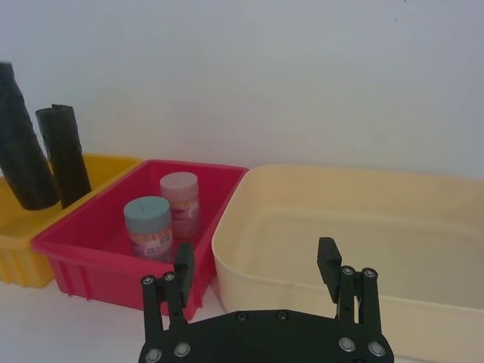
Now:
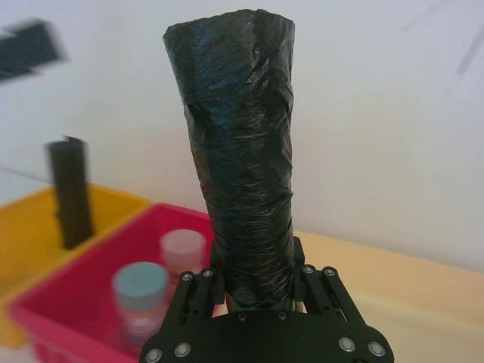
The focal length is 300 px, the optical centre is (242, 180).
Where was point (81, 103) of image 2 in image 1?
[57, 78]
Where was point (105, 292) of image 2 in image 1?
[113, 238]
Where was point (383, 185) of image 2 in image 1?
[350, 113]
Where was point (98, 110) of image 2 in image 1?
[76, 81]
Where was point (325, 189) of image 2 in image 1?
[300, 125]
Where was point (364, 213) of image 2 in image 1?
[338, 142]
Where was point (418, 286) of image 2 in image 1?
[390, 195]
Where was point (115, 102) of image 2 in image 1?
[91, 71]
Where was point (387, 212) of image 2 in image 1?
[357, 137]
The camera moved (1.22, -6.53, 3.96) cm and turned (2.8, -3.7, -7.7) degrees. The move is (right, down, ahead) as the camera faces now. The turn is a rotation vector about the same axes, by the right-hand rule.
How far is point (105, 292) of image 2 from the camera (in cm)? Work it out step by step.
Match in image 1: (113, 238)
Lens distortion: small
Without the rotation = (113, 238) rotated by (-2.8, 3.7, 7.7) degrees = (127, 235)
Disparity in y = 235 - 292 = -57 px
Pixels from centre = 235 - 180 = 55 px
Depth = (focal length * move down - pixels from centre * move ahead) / disparity = (300 * (-6.53) - 55 * 3.96) / (-57) = (-1959 - 217.8) / (-57) = -2176.8 / (-57) = 38.2 cm
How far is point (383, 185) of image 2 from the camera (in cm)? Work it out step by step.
Match in image 1: (350, 113)
Lens distortion: small
Without the rotation = (350, 113) rotated by (-2.8, 3.7, 7.7) degrees = (379, 143)
Disparity in y = 143 - 185 = -42 px
Pixels from centre = 143 - 180 = -37 px
Depth = (focal length * move down - pixels from centre * move ahead) / disparity = (300 * (-6.53) - (-37) * 3.96) / (-42) = (-1959 - (-146.52)) / (-42) = -1812.48 / (-42) = 43.2 cm
